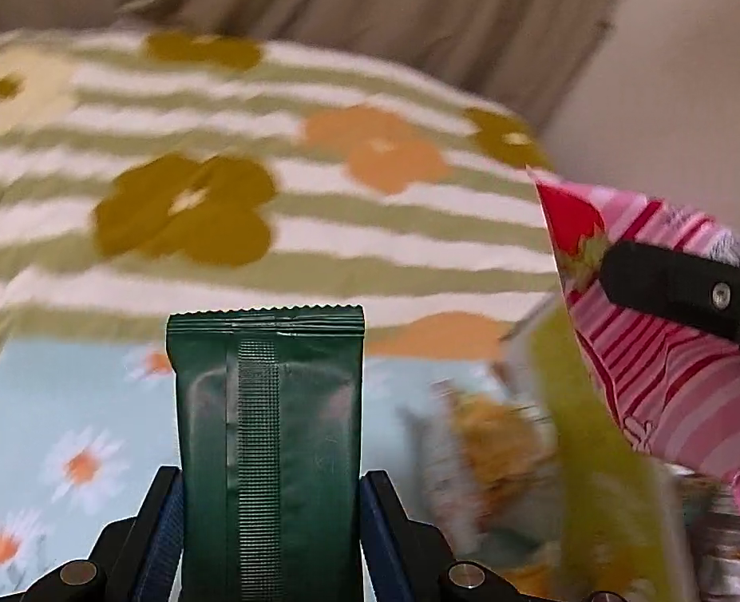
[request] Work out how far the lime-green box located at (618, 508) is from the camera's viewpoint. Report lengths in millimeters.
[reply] 272 mm
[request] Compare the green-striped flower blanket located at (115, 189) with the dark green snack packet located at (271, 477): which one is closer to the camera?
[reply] the dark green snack packet
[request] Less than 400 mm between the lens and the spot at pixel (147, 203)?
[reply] nope
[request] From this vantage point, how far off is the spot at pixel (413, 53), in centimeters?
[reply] 125.1 cm
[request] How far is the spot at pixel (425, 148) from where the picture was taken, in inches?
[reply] 39.4 in
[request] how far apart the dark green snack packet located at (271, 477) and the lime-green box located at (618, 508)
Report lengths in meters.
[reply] 0.261 m
